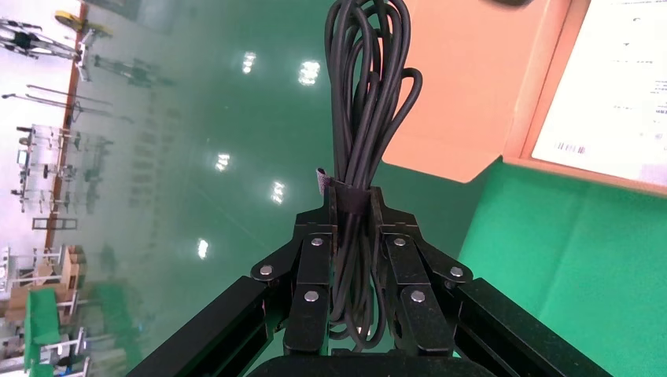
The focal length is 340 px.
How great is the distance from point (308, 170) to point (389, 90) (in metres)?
0.580

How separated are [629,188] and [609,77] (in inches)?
4.87

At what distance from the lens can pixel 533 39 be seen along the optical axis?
0.427 metres

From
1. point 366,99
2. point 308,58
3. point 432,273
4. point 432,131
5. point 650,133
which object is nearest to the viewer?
point 432,273

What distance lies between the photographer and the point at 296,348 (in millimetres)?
79

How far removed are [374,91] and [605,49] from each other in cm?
38.1

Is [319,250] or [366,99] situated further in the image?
[366,99]

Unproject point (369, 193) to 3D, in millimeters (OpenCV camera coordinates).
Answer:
(16, 0, 156)

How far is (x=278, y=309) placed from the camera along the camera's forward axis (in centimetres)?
10.6

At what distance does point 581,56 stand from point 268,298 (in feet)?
1.513

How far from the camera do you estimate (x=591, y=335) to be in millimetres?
372

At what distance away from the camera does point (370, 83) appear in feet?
0.498

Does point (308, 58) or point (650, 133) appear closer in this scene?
point (650, 133)

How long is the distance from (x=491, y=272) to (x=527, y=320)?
15.68 inches

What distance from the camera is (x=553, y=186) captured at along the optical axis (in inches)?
15.91

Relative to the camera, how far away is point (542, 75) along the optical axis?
0.424 m

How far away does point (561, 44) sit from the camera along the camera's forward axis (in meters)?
0.408

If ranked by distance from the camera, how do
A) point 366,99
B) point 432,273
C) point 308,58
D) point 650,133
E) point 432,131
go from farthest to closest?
point 308,58
point 432,131
point 650,133
point 366,99
point 432,273

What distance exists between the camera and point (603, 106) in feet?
1.227

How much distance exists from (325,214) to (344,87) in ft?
0.195

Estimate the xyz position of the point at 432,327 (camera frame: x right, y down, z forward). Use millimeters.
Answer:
(24, 33, 84)

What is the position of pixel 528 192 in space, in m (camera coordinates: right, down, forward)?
(0.241, -0.001, 0.422)

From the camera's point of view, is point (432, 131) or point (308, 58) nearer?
point (432, 131)
